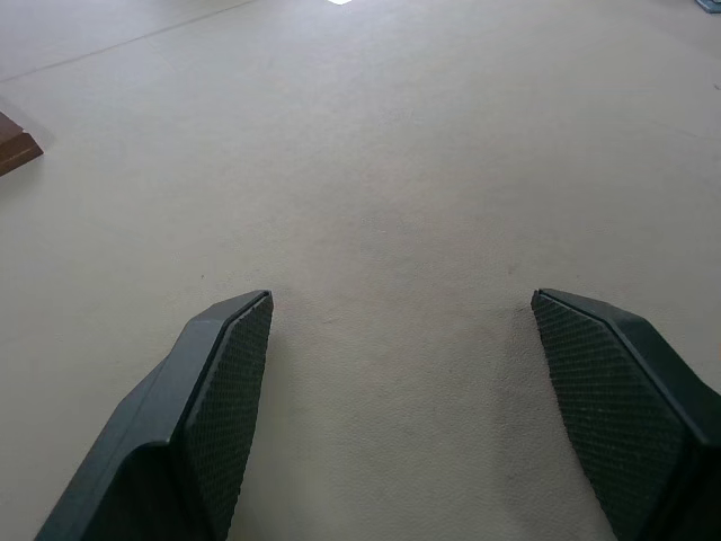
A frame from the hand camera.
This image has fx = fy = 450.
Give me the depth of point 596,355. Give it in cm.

~7.6 cm

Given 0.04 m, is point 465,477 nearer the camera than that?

no

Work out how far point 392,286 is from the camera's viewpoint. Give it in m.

~0.114 m

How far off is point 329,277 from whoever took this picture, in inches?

~4.6 in

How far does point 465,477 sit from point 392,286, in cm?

~4.7 cm

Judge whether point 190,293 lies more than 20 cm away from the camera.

no

